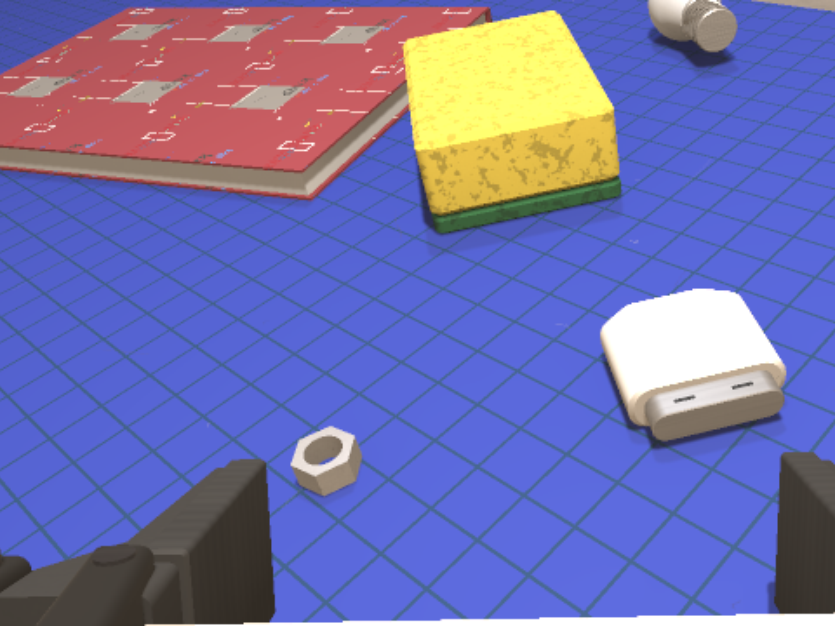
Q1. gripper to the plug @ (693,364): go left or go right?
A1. The plug @ (693,364) lies to the gripper's right.

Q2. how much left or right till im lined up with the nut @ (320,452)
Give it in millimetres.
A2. For the fingers to line up with the nut @ (320,452), the hand should shift 46 mm left.

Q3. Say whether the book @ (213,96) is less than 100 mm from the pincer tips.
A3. no

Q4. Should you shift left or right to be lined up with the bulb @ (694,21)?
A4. Measured against the claw, the bulb @ (694,21) lies right.

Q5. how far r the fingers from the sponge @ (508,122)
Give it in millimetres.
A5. Measured from the fingertips, the sponge @ (508,122) is 145 mm away.

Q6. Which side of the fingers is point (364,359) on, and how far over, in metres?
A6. The left/right displacement of point (364,359) relative to the tool tip is 0.04 m left.

